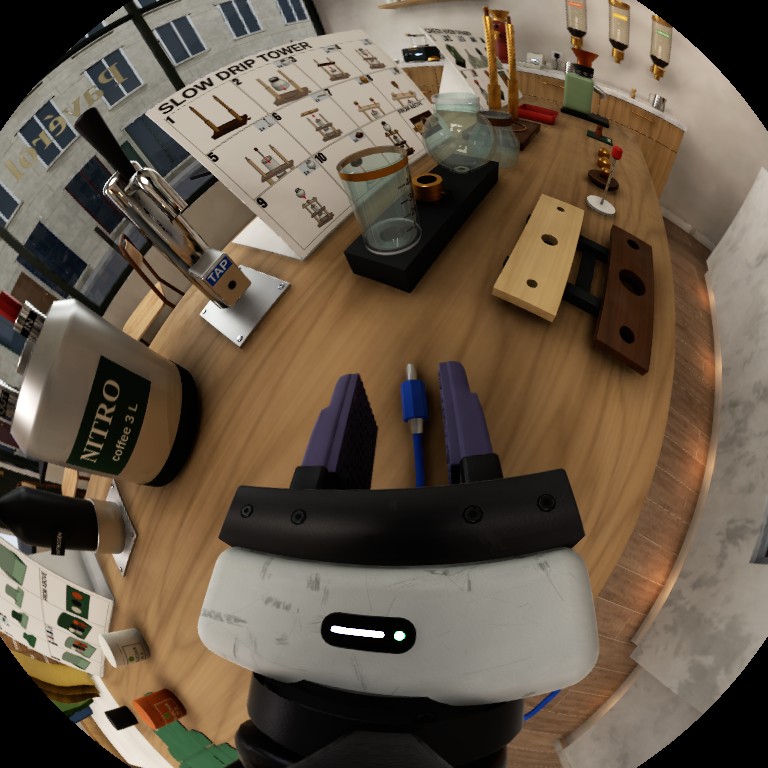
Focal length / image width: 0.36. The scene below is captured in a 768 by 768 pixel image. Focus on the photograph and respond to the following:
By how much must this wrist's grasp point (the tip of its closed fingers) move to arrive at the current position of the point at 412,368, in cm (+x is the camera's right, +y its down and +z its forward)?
(1.1, -1.9, 7.5)

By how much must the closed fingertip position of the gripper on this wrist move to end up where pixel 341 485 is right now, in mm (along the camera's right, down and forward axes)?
(-24, 27, -43)

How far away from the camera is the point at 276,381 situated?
0.243 m

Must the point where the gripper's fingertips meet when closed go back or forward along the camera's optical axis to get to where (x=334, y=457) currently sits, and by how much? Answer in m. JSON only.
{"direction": "back", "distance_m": 0.044}

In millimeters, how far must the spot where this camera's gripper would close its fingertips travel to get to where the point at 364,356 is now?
109

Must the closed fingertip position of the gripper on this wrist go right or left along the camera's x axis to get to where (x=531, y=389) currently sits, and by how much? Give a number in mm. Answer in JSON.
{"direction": "right", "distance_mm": 103}

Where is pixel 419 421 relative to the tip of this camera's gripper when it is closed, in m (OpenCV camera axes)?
(0.014, 0.018, 0.057)

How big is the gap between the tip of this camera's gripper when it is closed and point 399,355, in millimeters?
99

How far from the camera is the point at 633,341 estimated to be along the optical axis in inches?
6.31

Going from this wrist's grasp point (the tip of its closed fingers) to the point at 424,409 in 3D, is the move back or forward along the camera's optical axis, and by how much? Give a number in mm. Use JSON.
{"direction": "forward", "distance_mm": 59}

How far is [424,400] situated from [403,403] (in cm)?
1.5

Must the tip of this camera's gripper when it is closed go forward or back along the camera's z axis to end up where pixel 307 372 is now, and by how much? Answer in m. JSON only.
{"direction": "forward", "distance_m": 0.108}

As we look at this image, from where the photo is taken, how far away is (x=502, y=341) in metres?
0.210

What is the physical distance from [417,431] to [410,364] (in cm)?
5.2

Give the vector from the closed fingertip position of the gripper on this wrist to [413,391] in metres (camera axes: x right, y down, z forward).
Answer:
(0.011, -0.002, 0.062)

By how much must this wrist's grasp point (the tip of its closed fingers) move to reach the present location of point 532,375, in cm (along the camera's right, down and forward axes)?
(10.6, -1.4, 6.4)

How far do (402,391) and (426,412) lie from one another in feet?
0.077

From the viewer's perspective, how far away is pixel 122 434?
0.158 meters

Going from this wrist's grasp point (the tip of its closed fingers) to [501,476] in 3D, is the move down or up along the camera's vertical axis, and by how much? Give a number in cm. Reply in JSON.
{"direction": "down", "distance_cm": 1.7}

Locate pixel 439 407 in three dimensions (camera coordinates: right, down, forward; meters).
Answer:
(0.041, 0.017, 0.203)
